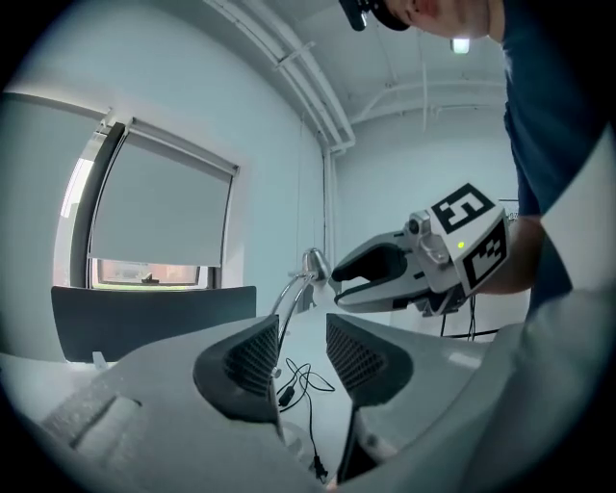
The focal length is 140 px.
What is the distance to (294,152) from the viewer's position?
4.162 ft

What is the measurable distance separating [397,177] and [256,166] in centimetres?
170.7

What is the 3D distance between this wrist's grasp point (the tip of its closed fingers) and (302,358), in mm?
549

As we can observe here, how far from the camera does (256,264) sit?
32.43 inches

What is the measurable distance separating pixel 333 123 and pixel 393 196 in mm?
1184

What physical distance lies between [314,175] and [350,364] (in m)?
1.749

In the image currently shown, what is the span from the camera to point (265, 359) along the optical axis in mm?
77

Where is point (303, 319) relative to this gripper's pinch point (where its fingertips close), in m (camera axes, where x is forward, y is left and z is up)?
(0.813, 0.035, -0.451)

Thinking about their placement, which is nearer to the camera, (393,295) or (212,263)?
(393,295)

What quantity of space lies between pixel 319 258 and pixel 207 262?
2.507 feet

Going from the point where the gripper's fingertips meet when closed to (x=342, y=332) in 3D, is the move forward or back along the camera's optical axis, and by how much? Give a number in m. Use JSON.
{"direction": "back", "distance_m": 0.030}

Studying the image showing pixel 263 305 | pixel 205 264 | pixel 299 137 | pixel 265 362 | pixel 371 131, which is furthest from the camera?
pixel 371 131

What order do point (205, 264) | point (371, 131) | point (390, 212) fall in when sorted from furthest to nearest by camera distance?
point (371, 131) → point (390, 212) → point (205, 264)

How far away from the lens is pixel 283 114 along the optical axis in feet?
3.802

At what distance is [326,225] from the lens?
1716 millimetres

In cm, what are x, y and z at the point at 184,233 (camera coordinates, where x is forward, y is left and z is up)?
(63.4, 65.2, 6.0)

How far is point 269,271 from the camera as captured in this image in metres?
0.904

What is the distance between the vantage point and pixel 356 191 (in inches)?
72.41

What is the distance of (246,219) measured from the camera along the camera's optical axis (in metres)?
0.793

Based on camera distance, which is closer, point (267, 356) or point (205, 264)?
point (267, 356)

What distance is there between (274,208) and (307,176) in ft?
2.219

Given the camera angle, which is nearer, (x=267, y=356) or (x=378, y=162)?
(x=267, y=356)

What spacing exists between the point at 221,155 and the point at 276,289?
0.968 m

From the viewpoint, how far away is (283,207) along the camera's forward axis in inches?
42.70

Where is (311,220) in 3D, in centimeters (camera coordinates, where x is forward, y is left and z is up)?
(145.5, -3.7, 25.2)

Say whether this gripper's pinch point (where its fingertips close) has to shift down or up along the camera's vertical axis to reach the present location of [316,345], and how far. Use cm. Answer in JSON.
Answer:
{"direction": "down", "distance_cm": 41.1}

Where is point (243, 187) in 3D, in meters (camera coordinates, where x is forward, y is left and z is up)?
(0.827, 0.395, 0.358)
